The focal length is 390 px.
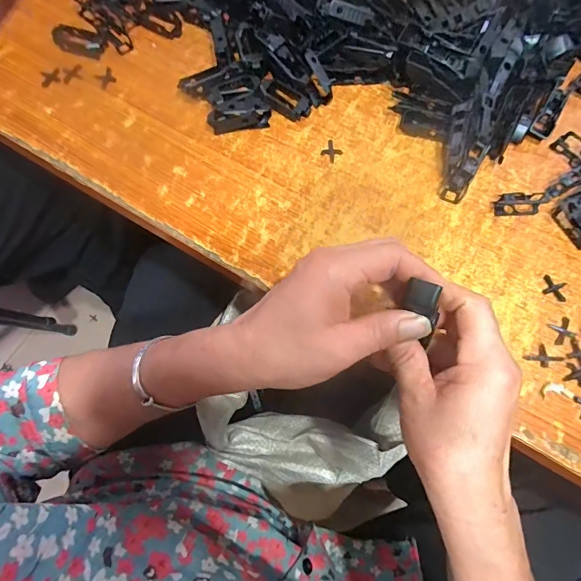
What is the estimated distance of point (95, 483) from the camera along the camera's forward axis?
392 mm

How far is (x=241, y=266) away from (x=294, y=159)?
116 millimetres

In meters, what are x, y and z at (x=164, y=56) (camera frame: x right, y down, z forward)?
(-0.128, -0.237, 0.408)

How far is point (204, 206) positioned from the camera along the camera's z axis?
346 mm

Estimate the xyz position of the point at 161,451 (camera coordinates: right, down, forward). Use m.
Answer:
(-0.139, 0.174, 0.419)

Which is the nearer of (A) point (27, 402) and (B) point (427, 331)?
(B) point (427, 331)

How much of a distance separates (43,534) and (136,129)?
32.8 cm

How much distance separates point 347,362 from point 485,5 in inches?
14.40

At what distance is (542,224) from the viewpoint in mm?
341

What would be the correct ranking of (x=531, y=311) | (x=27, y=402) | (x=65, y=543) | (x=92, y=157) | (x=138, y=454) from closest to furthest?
(x=65, y=543) → (x=27, y=402) → (x=531, y=311) → (x=92, y=157) → (x=138, y=454)

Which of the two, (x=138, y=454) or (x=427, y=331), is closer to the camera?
(x=427, y=331)

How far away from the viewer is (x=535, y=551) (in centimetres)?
37.2

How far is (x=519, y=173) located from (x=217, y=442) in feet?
1.280

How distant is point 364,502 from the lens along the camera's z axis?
2.410ft

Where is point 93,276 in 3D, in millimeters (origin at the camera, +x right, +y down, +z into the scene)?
(-294, -20, 590)

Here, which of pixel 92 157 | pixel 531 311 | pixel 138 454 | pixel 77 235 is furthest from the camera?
pixel 77 235

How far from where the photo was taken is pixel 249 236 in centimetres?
33.6

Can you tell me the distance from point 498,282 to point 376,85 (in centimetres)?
22.2

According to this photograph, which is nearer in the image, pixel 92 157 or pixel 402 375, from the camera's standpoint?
pixel 402 375

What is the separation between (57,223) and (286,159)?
0.347 metres

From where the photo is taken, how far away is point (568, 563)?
364 millimetres

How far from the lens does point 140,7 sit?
422 millimetres

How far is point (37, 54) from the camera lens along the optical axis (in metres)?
0.404
